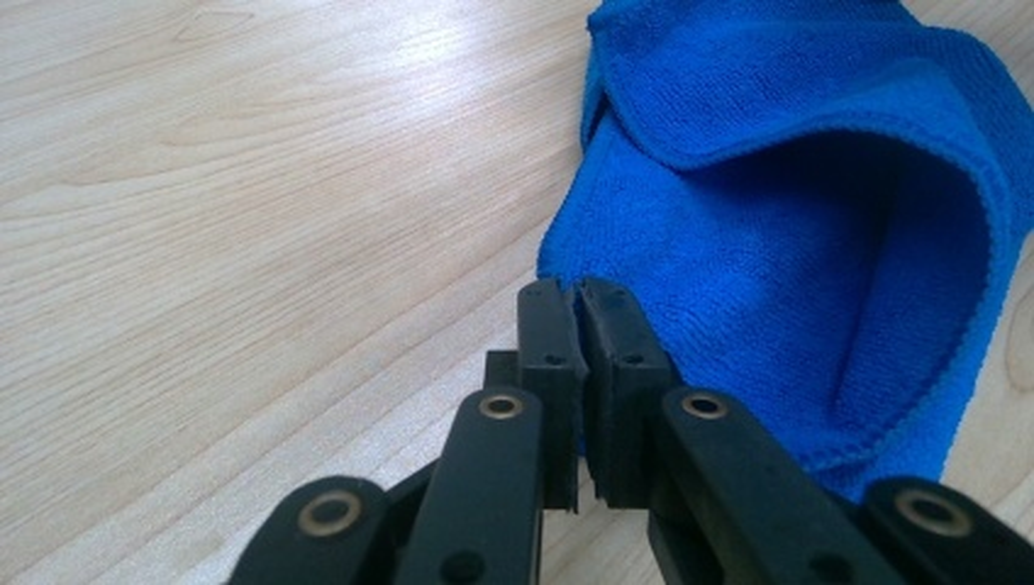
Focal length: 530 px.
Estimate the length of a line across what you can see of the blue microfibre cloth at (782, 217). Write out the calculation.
True span ≈ 11.4 cm
Edges: (587, 148), (1002, 296)
Apparent span = √((1002 − 587)² + (296 − 148)²) = 441 px
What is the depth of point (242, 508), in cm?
11.9
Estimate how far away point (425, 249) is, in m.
0.160
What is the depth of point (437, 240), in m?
0.162
